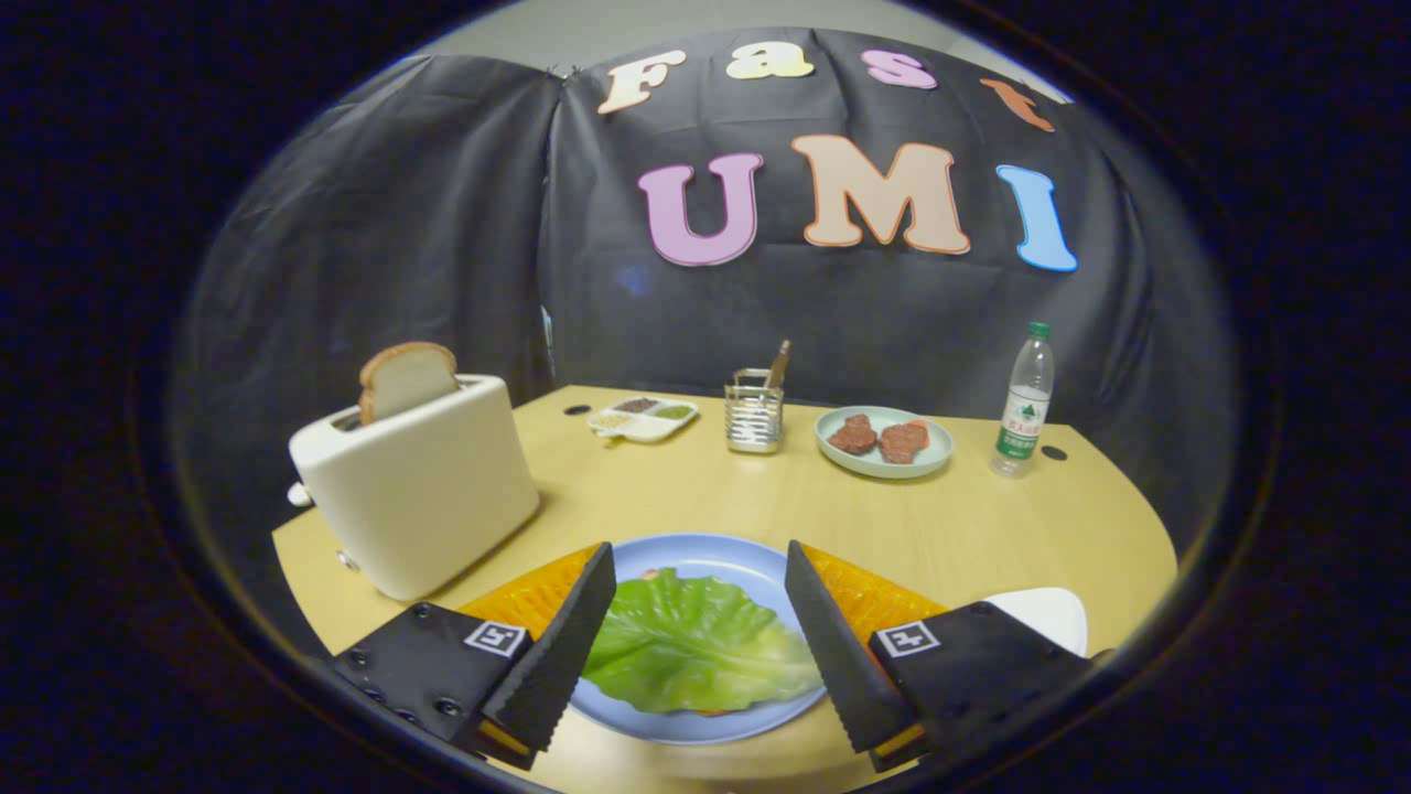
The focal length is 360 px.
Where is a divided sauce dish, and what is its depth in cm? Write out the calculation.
Position in the image: (643, 419)
Edges: (586, 420), (692, 420)
Size in pixels = 692 - 586 = 106 px
Physical size ~ 17.8 cm
Distance = focal length * physical size / size in pixels = 360 * 17.8 / 106 = 60.5 cm
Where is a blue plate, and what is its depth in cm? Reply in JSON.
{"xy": [706, 553], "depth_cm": 27.7}
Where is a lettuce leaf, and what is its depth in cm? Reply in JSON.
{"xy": [690, 645], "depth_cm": 18.6}
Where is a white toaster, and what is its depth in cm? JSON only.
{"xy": [424, 491], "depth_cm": 20.4}
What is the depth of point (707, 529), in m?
0.331
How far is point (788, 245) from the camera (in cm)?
68.2
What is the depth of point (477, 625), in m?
0.062
